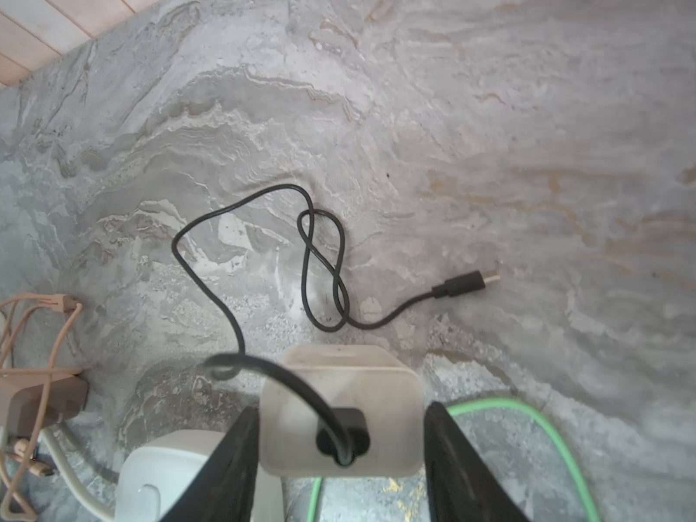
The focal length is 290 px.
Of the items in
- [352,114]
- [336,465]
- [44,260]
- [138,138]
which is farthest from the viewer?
[44,260]

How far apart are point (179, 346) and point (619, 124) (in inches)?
10.69

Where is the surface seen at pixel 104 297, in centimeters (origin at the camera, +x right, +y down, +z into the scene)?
(-20.4, 2.8, 23.4)

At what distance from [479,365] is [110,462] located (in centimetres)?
26.4

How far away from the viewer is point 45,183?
0.950 feet

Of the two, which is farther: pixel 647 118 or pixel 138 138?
pixel 138 138

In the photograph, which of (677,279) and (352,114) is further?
(352,114)

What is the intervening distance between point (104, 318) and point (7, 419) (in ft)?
0.260

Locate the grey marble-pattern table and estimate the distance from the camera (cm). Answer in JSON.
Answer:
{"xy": [523, 135], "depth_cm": 14.6}

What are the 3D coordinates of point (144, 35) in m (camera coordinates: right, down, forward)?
(-0.194, -0.201, 0.263)

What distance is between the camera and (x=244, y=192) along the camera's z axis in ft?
0.654

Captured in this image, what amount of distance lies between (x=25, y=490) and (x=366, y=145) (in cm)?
38.6

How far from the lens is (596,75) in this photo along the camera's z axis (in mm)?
139

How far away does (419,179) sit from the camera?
0.526ft

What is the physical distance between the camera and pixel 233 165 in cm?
20.6

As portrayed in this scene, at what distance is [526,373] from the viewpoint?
0.134m

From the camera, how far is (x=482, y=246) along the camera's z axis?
0.479 feet

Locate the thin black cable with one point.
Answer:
(324, 262)

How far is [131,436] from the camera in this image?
20.6 centimetres
